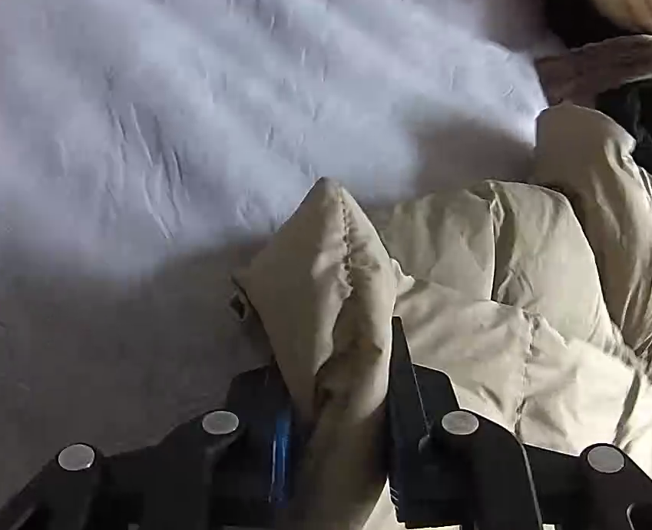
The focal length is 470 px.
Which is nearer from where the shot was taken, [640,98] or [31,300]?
[31,300]

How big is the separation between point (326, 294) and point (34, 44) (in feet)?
0.49

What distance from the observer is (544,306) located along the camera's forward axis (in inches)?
7.07

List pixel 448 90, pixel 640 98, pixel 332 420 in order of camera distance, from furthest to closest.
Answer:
1. pixel 640 98
2. pixel 448 90
3. pixel 332 420

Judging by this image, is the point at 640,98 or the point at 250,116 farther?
the point at 640,98

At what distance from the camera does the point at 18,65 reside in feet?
0.46

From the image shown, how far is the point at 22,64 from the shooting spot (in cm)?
14.2

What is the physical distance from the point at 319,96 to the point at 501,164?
0.381 feet

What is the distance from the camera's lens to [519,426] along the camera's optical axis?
0.16 meters

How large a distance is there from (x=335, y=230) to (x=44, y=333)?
96mm

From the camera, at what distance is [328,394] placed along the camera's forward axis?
98mm

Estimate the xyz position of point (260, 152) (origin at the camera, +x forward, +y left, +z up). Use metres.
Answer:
(0.182, 0.026, 0.044)

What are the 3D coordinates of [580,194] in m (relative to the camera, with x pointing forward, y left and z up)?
(0.211, -0.127, 0.032)

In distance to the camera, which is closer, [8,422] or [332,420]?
[332,420]

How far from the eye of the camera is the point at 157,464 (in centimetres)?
7.0

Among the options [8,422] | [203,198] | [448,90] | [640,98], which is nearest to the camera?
[8,422]

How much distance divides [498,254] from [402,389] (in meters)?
0.10

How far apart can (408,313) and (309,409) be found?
0.07 metres

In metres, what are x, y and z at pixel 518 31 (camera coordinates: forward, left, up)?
(0.324, -0.155, 0.184)

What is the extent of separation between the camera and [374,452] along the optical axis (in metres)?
0.09

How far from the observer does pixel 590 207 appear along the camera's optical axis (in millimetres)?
207

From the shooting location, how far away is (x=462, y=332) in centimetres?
15.8

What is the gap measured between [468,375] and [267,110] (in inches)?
5.15
